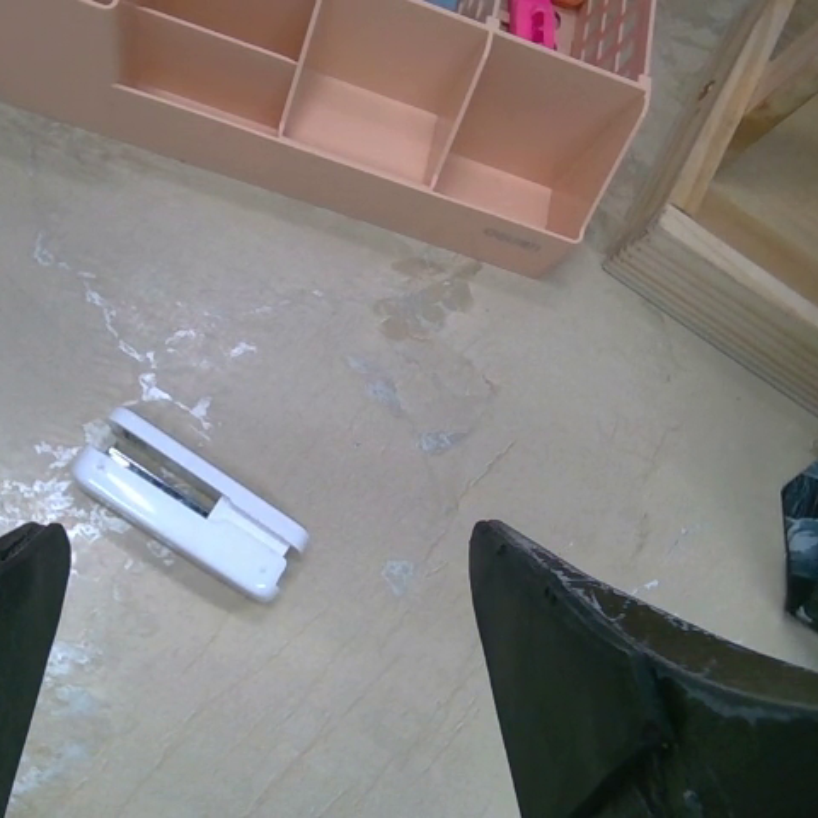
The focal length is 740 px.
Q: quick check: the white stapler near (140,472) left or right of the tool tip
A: left
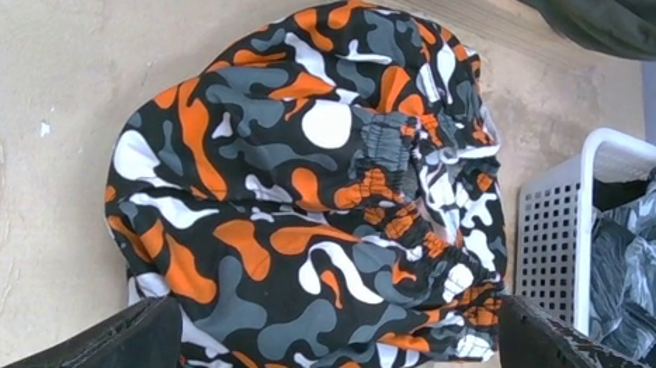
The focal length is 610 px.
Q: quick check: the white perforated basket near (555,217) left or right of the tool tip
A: right
